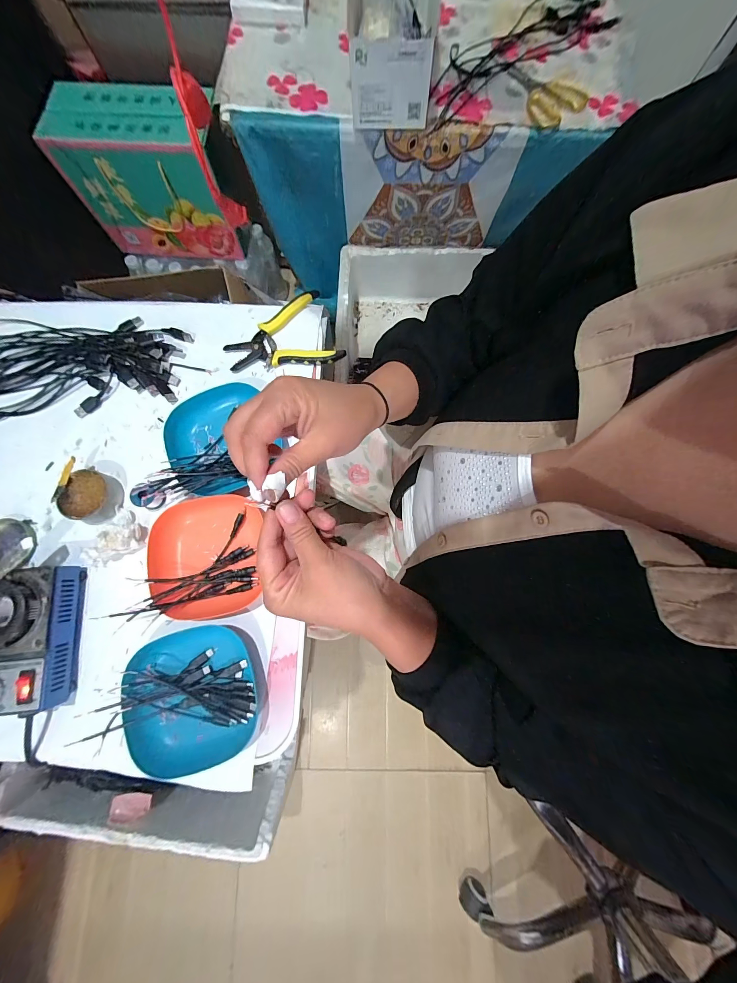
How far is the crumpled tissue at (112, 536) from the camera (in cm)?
40.4
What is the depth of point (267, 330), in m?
0.456
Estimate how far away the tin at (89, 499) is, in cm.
41.5
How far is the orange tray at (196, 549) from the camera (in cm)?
39.9
